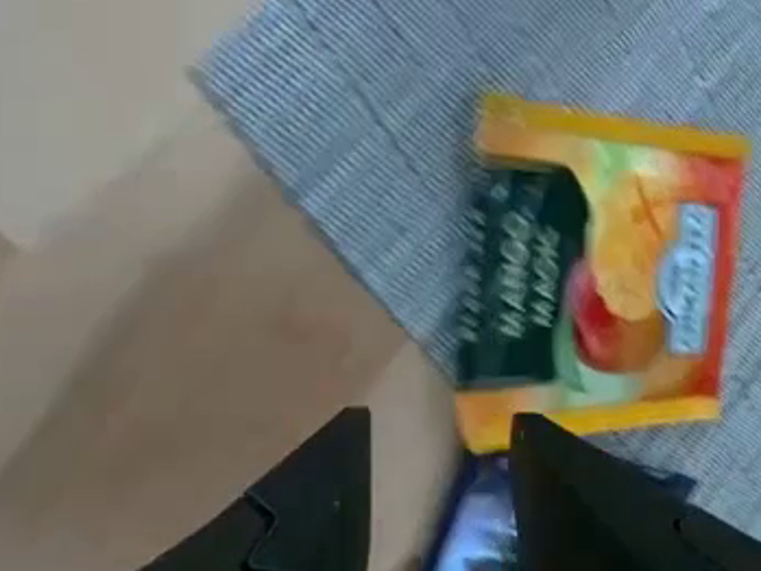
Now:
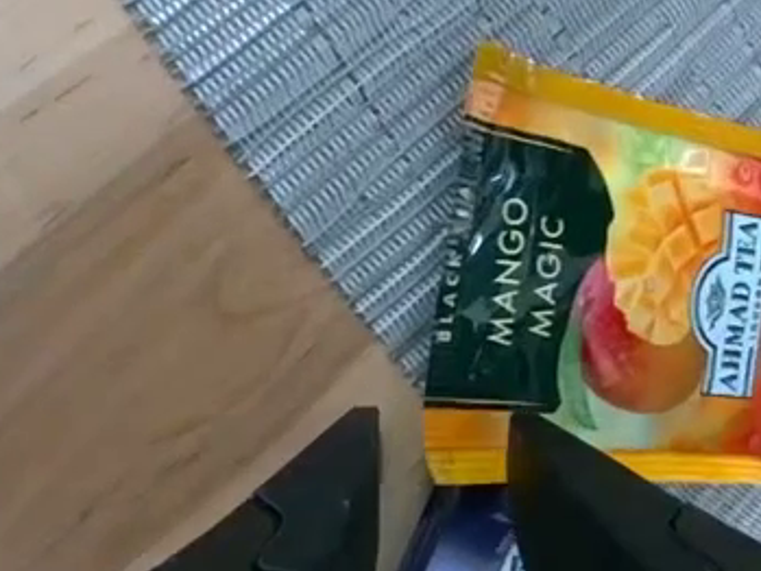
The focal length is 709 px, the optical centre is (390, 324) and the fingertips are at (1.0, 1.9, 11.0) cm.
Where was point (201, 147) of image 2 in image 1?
[263, 195]
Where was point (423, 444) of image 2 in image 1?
[454, 418]
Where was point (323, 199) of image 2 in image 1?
[364, 229]
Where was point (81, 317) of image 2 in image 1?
[182, 341]
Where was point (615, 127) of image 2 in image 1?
[590, 145]
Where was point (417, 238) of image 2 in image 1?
[440, 254]
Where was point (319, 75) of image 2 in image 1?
[355, 125]
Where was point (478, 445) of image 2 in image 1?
[496, 421]
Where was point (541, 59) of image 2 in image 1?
[531, 94]
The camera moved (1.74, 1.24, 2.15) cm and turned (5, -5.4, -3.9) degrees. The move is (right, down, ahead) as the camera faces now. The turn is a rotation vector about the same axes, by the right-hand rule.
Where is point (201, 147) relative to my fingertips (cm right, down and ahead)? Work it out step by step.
In image 1: (263, 195)
Lens distortion: small
Corrected for the turn = (263, 195) rotated by (-5, 5.4, 3.9) degrees = (339, 253)
Shift in x = 339 - 201 = 138 px
Pixels from centre = 339 - 390 = -51 px
Depth = (focal length * move right - pixels from centre * move ahead) / shift = (709 * 1.74 - (-51) * 2.15) / 138 = (1233.66 - (-109.65)) / 138 = 1343.31 / 138 = 9.7 cm
Right of the camera = (x - centre x) * depth / focal length = (201 - 390) * 9.7 / 709 = -2.6 cm
Down from the camera = (y - centre y) * depth / focal length = (147 - 324) * 9.7 / 709 = -2.4 cm
Offset = (right, down, depth) - fingertips = (-2.6, -2.4, 9.7) - (1.0, 1.9, 11.0) = (-3.6, -4.3, -1.3) cm
Between the fingers? no
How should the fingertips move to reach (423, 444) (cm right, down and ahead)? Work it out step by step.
In image 1: (454, 418)
Lens distortion: small
Corrected for the turn = (454, 418) rotated by (-5, 5.4, 3.9) degrees = (515, 490)
Shift in x = 515 - 423 = 92 px
Pixels from centre = 515 - 390 = 125 px
Depth = (focal length * move right - pixels from centre * move ahead) / shift = (709 * 1.74 - 125 * 2.15) / 92 = (1233.66 - 268.75) / 92 = 964.91 / 92 = 10.5 cm
Right of the camera = (x - centre x) * depth / focal length = (423 - 390) * 10.5 / 709 = 0.5 cm
Down from the camera = (y - centre y) * depth / focal length = (444 - 324) * 10.5 / 709 = 1.8 cm
Offset = (right, down, depth) - fingertips = (0.5, 1.8, 10.5) - (1.0, 1.9, 11.0) = (-0.5, -0.1, -0.5) cm
Between the fingers? yes
